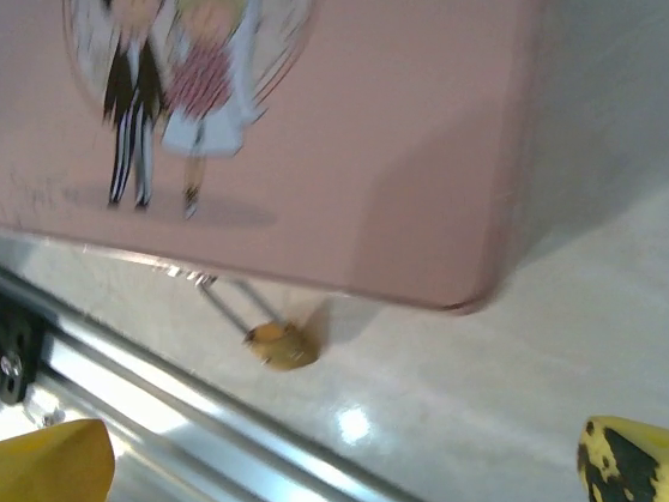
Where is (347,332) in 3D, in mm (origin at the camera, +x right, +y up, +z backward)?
(6, -41, -238)

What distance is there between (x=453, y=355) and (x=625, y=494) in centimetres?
13.9

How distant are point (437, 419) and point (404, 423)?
1.6cm

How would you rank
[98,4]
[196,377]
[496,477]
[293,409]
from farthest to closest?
1. [196,377]
2. [293,409]
3. [496,477]
4. [98,4]

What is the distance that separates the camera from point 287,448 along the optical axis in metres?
0.252

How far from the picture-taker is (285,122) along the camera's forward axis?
0.154 meters

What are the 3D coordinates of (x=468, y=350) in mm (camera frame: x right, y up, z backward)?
(61, -46, -215)

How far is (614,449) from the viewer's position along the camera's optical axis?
3.20 inches

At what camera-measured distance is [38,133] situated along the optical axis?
0.202 metres

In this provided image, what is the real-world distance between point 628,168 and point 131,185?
7.76 inches

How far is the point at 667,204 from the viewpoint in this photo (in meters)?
0.184

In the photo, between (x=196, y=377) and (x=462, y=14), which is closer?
(x=462, y=14)

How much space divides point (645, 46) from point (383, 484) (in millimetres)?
226

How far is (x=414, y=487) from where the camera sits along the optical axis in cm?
22.4

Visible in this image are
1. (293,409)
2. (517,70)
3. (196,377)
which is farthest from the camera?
(196,377)

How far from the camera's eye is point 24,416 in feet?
1.112

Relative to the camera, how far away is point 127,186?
0.182 meters

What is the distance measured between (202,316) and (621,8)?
0.819ft

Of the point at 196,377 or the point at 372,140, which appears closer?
the point at 372,140

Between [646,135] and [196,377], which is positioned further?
[196,377]

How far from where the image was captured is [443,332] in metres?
0.219

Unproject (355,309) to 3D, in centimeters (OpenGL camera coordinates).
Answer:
(1.1, -3.0, -23.6)

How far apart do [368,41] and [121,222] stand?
114 mm
